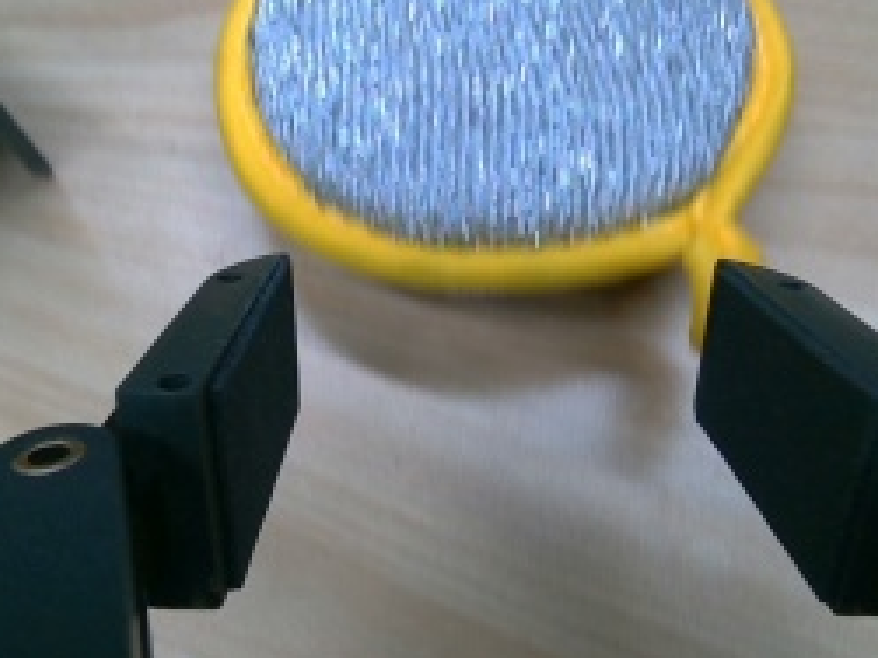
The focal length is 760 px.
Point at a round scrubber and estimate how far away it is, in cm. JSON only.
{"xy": [505, 64], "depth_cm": 14.5}
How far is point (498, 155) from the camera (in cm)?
13.6
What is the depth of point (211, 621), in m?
0.133
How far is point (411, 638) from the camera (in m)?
0.130
